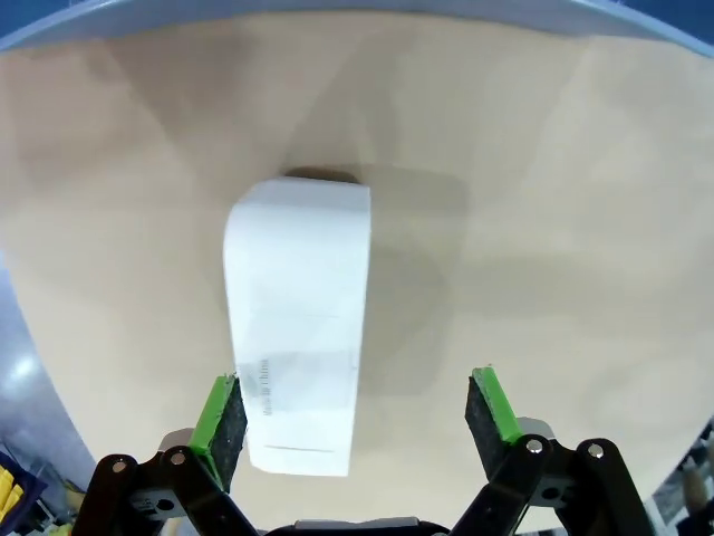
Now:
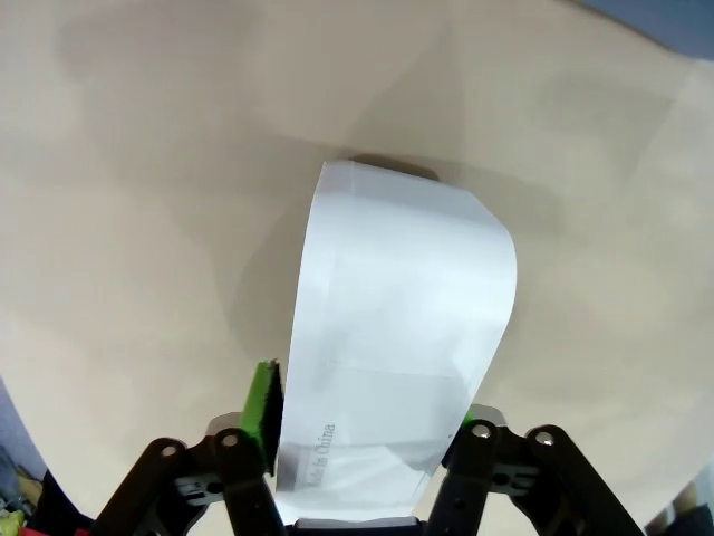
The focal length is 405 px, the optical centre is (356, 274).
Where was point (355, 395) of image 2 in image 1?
[272, 335]
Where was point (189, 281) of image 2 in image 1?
[185, 274]
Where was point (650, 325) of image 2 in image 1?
[591, 291]
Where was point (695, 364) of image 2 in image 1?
[657, 329]
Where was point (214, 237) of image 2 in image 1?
[200, 238]
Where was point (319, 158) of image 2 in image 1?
[264, 172]
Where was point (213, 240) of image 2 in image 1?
[199, 241]
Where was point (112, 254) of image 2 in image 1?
[127, 257]
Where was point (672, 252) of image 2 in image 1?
[598, 221]
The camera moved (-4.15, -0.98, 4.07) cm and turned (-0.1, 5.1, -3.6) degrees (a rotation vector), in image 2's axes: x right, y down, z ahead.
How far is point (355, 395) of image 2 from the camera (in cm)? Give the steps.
In image 1: (272, 335)
Lens distortion: small
Without the rotation = (272, 335) rotated by (0.1, -5.1, 3.6) degrees = (230, 329)
Shift in x = 230 - 355 = -125 px
Pixels from centre = 230 - 356 = -126 px
Depth = (focal length × move right - pixels from centre × move ahead) / shift = (405 × (-4.15) - (-126) × 4.07) / (-125) = (-1680.75 - (-512.82)) / (-125) = -1167.93 / (-125) = 9.3 cm
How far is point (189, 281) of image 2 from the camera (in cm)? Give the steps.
In image 1: (185, 274)
Lens distortion: too large to triangulate
Depth ≈ 15.6 cm
